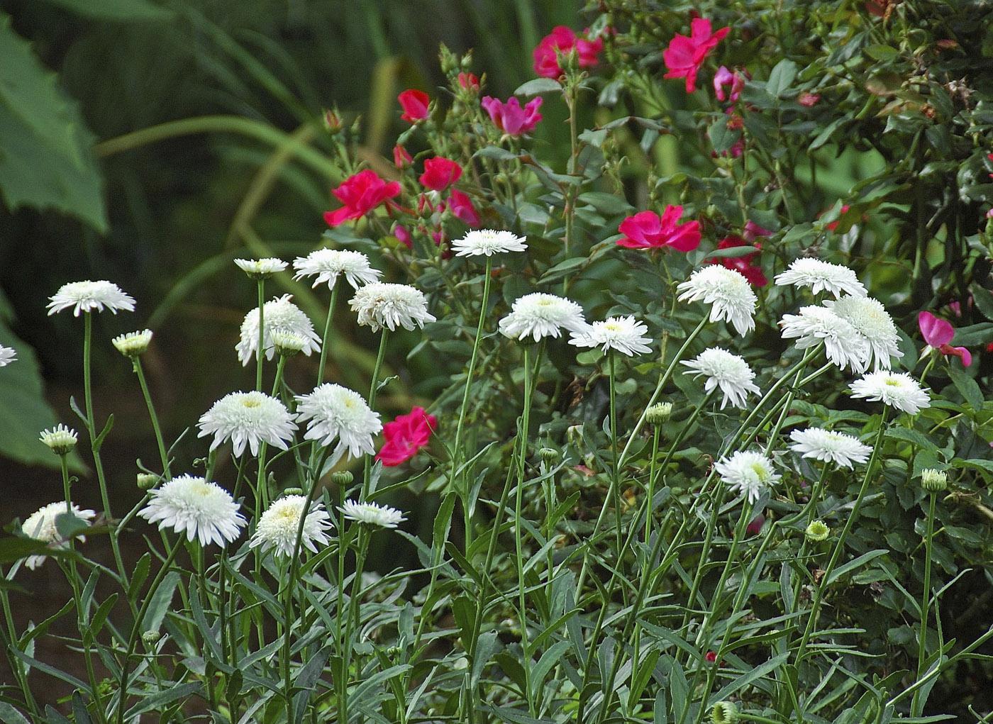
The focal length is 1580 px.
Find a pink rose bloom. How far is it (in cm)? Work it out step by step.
Location: (659, 230)
Edges: (618, 230), (699, 232)
Size in the image = sqrt((699 - 618)^2 + (232 - 230)^2) = 81 px
True size: about 7.4 cm
Distance = focal length * true size / size in the image = 1580 * 7.4 / 81 = 144.3 cm
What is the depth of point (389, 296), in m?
1.165
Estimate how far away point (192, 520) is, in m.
1.020
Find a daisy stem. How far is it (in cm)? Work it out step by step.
Location: (464, 407)
Edges: (467, 550), (486, 257)
Size in the image = sqrt((486 - 467)^2 + (550 - 257)^2) = 294 px
True size: about 22.7 cm
Distance = focal length * true size / size in the image = 1580 * 22.7 / 294 = 122.0 cm
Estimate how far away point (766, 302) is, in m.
1.535
